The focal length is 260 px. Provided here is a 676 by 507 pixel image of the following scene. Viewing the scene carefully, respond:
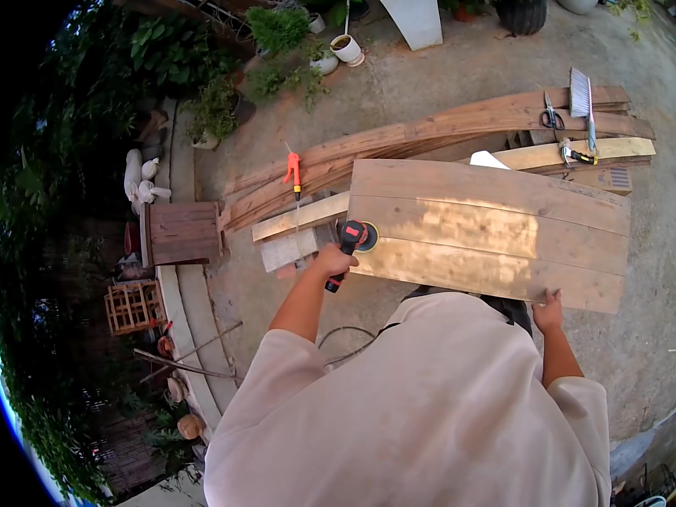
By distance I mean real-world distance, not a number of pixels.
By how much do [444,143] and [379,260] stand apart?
1.546 ft

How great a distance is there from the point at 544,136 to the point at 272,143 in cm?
186.6

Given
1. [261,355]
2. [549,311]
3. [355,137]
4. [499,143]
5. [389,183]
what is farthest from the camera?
[499,143]

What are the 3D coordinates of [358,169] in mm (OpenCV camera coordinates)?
(59, -270, 800)

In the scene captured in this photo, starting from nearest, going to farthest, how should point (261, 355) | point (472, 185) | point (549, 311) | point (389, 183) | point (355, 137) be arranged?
1. point (261, 355)
2. point (549, 311)
3. point (472, 185)
4. point (389, 183)
5. point (355, 137)

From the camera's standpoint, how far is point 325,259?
0.568 metres

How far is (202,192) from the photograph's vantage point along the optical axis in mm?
2628

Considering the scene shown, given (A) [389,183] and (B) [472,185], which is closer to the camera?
(B) [472,185]

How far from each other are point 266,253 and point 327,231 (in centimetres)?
33.9

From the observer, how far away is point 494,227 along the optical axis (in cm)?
61.0

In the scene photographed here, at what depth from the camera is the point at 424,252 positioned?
71.2 cm

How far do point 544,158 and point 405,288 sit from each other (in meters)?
1.029

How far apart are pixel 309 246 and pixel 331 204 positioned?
228 mm

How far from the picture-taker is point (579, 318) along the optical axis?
86.8 centimetres

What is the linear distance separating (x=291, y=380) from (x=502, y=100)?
3.144 ft

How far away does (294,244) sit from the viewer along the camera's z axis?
46.92 inches

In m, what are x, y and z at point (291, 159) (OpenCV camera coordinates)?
(-0.188, -0.362, 0.956)

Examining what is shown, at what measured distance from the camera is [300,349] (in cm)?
41.2

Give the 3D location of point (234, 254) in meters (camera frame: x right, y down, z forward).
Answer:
(-0.939, 0.000, 2.217)

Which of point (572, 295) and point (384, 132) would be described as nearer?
point (572, 295)

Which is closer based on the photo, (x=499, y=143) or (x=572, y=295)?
(x=572, y=295)

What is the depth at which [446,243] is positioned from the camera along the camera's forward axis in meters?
0.683

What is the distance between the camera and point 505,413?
0.187 meters
